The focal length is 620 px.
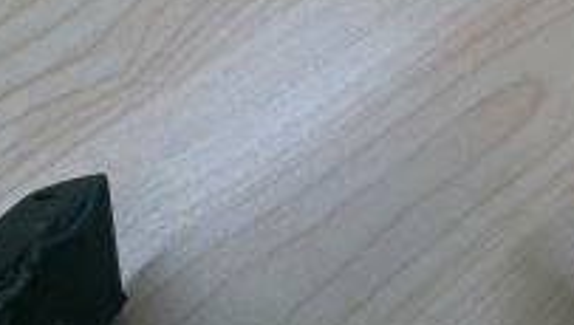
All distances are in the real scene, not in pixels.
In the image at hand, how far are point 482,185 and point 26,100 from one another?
88 mm

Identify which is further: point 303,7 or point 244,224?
point 303,7

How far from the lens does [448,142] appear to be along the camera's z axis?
115mm

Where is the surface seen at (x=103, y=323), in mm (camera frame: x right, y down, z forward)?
(-27, 24, 89)

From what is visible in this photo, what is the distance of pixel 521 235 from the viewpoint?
105 millimetres

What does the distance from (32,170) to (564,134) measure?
3.92 inches

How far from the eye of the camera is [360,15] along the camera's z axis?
132 mm

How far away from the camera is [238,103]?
12.1 centimetres

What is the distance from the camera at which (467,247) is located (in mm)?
105

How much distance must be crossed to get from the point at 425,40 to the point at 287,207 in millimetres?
47

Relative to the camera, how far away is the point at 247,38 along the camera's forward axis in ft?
0.42

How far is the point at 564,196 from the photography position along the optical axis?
0.11 meters

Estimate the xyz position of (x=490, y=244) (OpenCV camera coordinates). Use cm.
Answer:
(3.6, 1.4, 10.5)

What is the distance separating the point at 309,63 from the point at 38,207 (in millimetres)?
62

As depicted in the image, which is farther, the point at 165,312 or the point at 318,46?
the point at 318,46

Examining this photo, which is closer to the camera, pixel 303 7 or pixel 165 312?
pixel 165 312

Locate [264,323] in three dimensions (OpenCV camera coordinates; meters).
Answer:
(-0.004, 0.027, 0.099)

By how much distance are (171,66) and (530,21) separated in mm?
75

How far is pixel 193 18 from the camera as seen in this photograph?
13.2 cm

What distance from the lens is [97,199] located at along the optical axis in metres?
0.09
